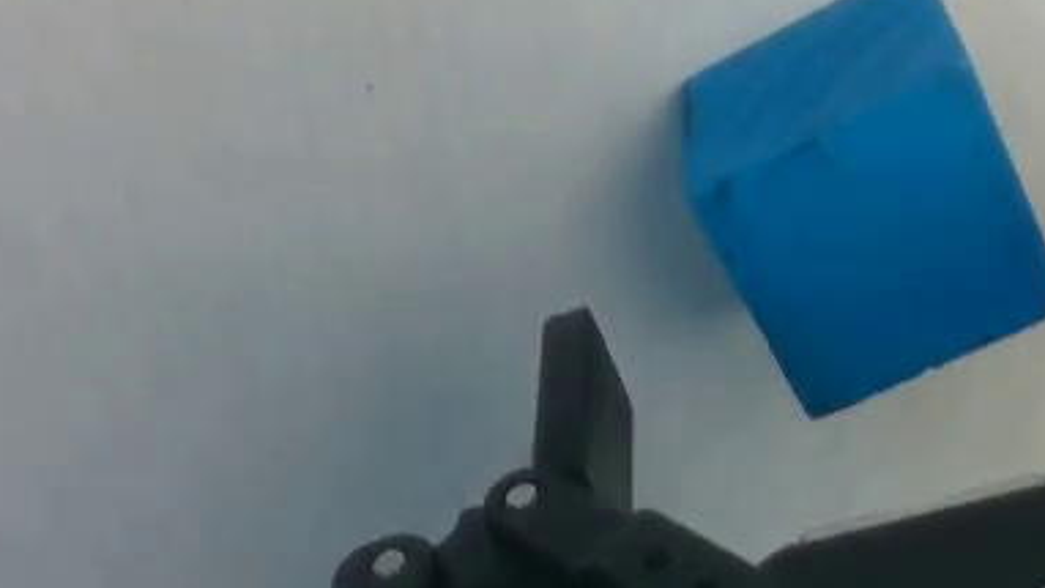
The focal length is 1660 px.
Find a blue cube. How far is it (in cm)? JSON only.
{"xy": [854, 190], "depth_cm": 26.4}
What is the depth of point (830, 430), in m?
0.35
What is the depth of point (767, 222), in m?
0.27
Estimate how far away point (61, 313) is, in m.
0.34
